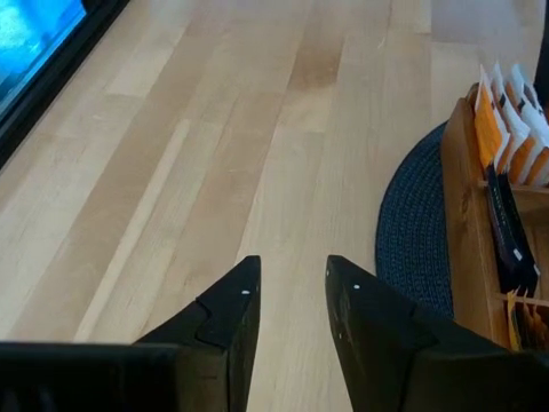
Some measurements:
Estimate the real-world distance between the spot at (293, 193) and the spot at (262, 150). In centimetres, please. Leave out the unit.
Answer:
5.5
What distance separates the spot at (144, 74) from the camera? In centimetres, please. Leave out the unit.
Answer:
39.8
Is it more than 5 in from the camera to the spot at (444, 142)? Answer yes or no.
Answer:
yes
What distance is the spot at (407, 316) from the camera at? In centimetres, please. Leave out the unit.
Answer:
7.1
